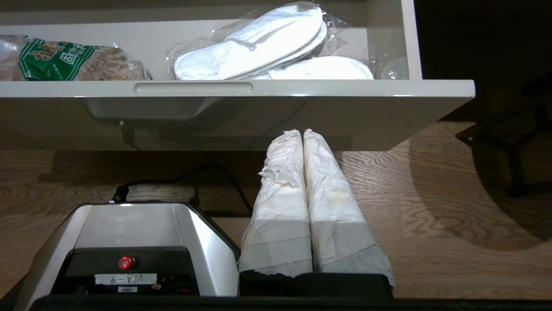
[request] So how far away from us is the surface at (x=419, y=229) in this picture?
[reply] About 78.8 cm
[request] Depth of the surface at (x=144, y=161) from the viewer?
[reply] About 86.6 cm
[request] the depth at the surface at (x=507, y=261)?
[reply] About 79.1 cm
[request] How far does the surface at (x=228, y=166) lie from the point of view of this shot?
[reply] About 85.7 cm
